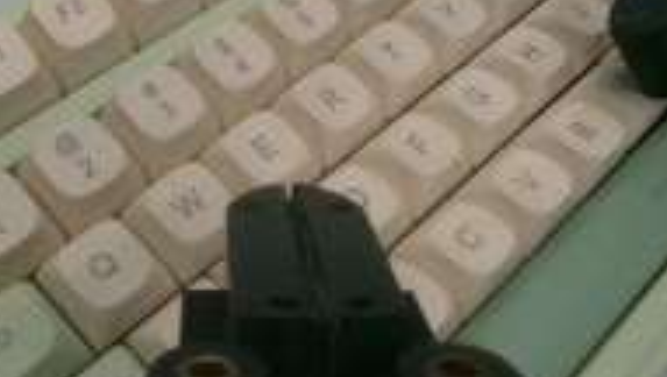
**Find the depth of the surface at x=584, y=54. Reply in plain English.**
The estimated depth of the surface at x=584, y=54 from the camera is 0.178 m.

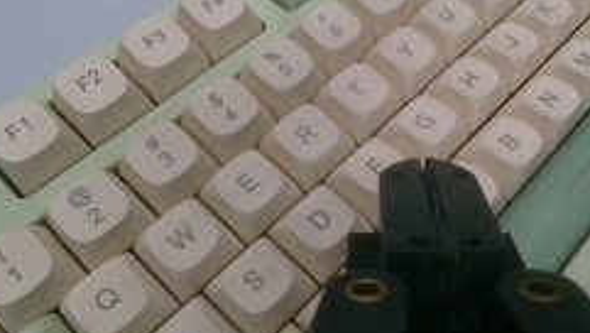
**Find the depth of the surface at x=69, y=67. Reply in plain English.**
The estimated depth of the surface at x=69, y=67 from the camera is 0.139 m.

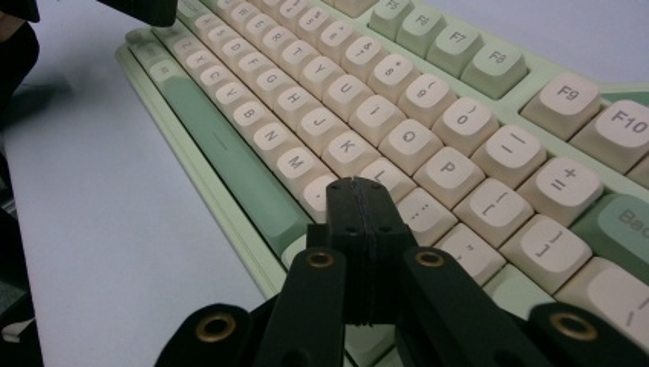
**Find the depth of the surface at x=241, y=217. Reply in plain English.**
The estimated depth of the surface at x=241, y=217 from the camera is 0.131 m.

